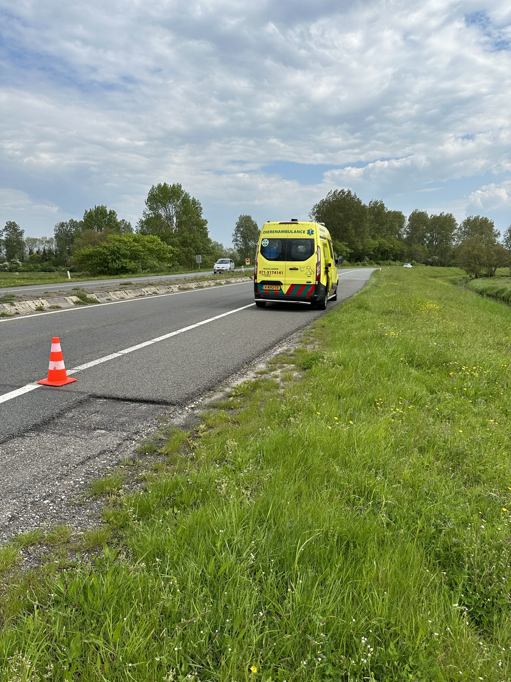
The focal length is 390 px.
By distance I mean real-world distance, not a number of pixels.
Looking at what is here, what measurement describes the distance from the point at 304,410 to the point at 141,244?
44665 mm

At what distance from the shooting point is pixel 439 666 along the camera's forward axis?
5.00ft

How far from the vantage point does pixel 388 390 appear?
15.8 ft

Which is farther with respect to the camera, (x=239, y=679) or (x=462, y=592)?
(x=462, y=592)

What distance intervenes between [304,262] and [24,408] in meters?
9.37

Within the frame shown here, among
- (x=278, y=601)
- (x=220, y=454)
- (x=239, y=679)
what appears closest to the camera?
(x=239, y=679)

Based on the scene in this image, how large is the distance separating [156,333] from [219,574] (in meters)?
6.74

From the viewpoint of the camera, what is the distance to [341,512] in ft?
7.95

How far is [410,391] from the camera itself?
189 inches

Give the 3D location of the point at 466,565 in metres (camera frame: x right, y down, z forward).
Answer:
(1.12, 1.19, 2.07)

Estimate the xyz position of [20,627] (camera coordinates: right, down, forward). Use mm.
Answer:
(-989, 1208, 1647)

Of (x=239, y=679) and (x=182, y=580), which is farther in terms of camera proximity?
(x=182, y=580)

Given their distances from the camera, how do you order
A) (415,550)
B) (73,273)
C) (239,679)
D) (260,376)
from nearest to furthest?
(239,679), (415,550), (260,376), (73,273)

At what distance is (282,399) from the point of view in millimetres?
4551

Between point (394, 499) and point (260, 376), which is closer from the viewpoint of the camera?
point (394, 499)

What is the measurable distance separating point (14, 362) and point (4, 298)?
24.9ft

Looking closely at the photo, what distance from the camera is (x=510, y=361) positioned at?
260 inches

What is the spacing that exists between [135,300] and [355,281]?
20.1 meters

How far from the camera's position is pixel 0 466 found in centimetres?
307

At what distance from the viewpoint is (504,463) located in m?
3.19

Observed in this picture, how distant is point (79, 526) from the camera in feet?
7.87

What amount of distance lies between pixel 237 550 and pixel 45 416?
9.38 feet

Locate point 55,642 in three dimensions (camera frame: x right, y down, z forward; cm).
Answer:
(-81, 122, 158)
